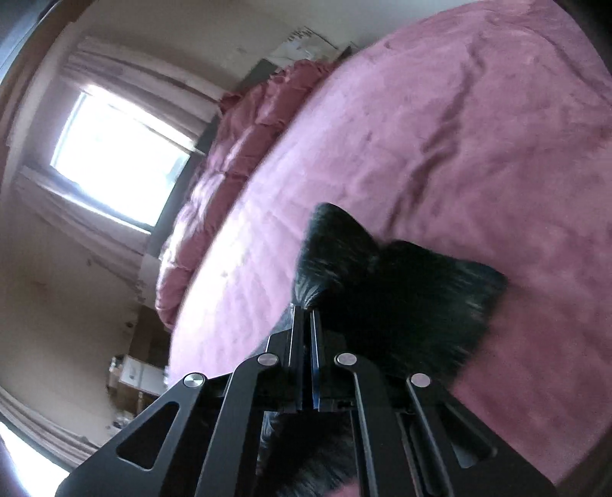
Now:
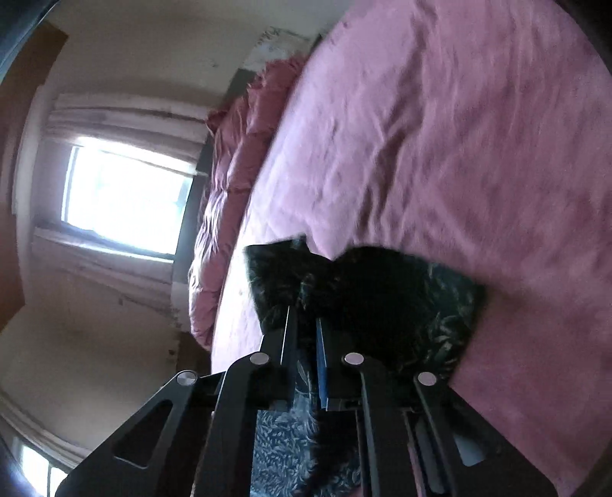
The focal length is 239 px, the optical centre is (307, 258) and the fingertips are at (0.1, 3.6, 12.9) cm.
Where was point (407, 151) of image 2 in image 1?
[441, 174]
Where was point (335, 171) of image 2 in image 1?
[365, 176]
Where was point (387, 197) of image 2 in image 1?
[418, 207]
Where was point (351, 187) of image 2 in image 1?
[382, 192]
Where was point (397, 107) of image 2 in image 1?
[437, 135]
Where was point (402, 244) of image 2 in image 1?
[431, 246]
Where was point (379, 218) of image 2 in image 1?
[408, 223]
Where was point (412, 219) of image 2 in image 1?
[441, 228]
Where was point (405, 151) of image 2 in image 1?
[440, 173]
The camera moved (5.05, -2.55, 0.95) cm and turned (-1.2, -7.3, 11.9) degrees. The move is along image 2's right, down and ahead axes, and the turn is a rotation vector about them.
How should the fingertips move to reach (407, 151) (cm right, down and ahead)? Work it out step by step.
Match in image 1: (441, 174)
Lens distortion: too large to triangulate
Depth ≈ 15.0 cm
Right of the camera ≈ 7.3 cm
Down from the camera ≈ -7.7 cm
Offset = (right, down, depth) - fingertips = (7.3, -7.7, 15.0) - (0.1, 3.6, 12.9) = (7.2, -11.3, 2.1) cm
Is that point where the fingertips would close? no
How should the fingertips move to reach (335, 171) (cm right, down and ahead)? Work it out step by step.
Match in image 1: (365, 176)
Lens distortion: small
Corrected for the turn = (365, 176) rotated by (1.2, 7.3, -11.9) degrees = (379, 153)
Disparity in x = 379 - 335 = 44 px
Pixels from centre = 379 - 307 = 72 px
Depth = (focal length · move right - pixels from centre · move ahead) / disparity = (239 · 5.05 - 72 · 0.95) / 44 = (1206.95 - 68.4) / 44 = 1138.55 / 44 = 25.9 cm
Right of the camera ≈ 3.2 cm
Down from the camera ≈ -9.9 cm
Offset = (right, down, depth) - fingertips = (3.2, -9.9, 25.9) - (0.1, 3.6, 12.9) = (3.1, -13.5, 13.0) cm
Is that point where the fingertips would close? no
